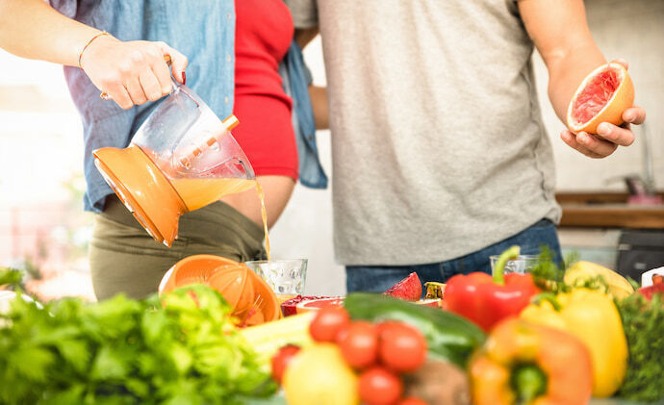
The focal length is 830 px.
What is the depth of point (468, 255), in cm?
142.6
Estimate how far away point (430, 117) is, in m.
1.461
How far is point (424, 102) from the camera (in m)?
1.469
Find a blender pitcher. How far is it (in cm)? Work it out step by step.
Location: (175, 164)
Edge pixels: (123, 201), (237, 120)
Size in the image = √((237 − 123)² + (201 − 120)²) = 140 px
Real size ≈ 17.1 cm
Depth = focal length × real size / size in the image = 830 × 17.1 / 140 = 101.4 cm
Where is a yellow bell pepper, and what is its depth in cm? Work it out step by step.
Location: (590, 330)
Edge pixels: (551, 293), (624, 377)
Size in the image = √((624 − 551)² + (377 − 293)²) = 111 px
Real size ≈ 9.5 cm
Depth = focal length × real size / size in the image = 830 × 9.5 / 111 = 71.0 cm
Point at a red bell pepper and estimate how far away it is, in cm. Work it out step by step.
Location: (490, 293)
Edge pixels: (447, 305), (533, 282)
Size in the image = √((533 − 447)² + (305 − 282)²) = 89 px
Real size ≈ 8.2 cm
Depth = focal length × real size / size in the image = 830 × 8.2 / 89 = 76.5 cm
